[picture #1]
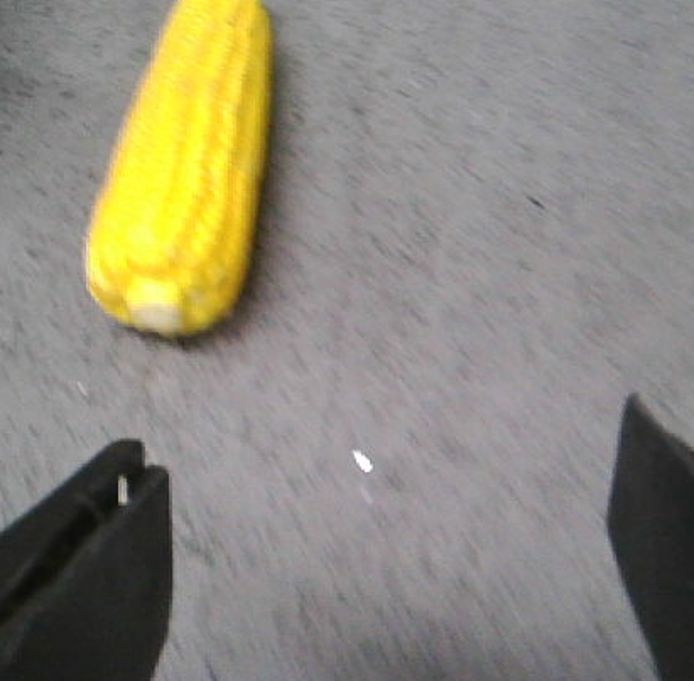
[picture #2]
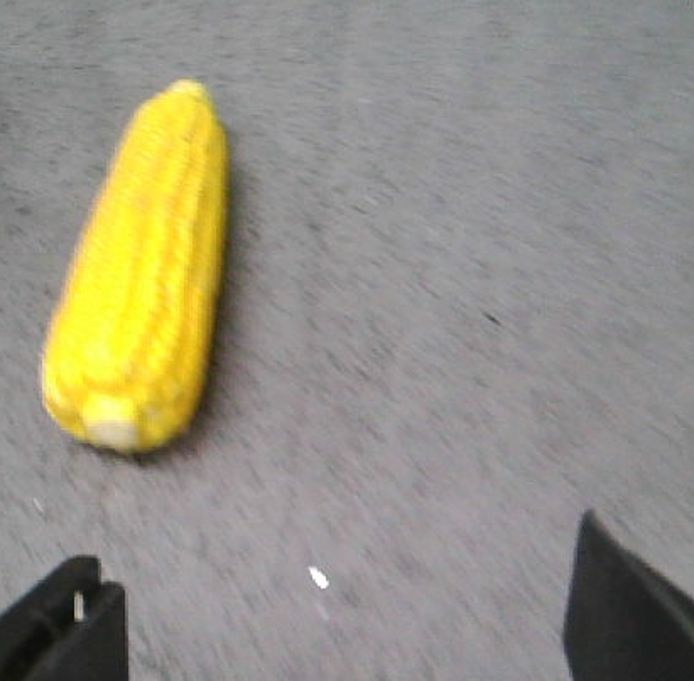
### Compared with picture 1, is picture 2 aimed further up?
Yes

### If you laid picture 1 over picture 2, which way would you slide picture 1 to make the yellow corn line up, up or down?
Down

